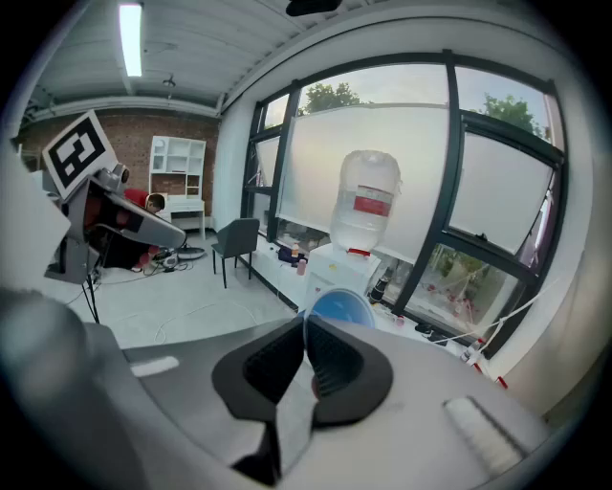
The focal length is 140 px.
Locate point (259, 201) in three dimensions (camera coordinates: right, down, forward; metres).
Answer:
(-0.723, -0.671, 2.110)

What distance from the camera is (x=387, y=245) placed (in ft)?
3.430

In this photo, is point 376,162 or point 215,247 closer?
point 376,162

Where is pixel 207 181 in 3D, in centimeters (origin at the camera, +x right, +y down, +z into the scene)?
(-189.7, -121.5, 230.1)

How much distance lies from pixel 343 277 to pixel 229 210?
2.194 metres

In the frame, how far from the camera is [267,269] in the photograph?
59.55 inches

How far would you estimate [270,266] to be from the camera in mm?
1471

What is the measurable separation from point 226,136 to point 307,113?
1.536 m

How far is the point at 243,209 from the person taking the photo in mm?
2241

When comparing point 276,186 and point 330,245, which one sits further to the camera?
point 276,186

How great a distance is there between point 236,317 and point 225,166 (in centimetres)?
221.4

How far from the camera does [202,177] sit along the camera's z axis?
2146 mm

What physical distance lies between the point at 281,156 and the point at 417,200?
57.40 inches

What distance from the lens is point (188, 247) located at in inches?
72.76

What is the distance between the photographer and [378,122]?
892 mm

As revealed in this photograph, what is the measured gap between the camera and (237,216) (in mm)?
2263

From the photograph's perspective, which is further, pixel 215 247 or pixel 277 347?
pixel 215 247

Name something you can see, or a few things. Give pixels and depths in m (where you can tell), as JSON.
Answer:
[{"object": "cup", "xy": [341, 307], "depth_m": 0.124}, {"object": "clear bottle", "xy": [365, 211]}]
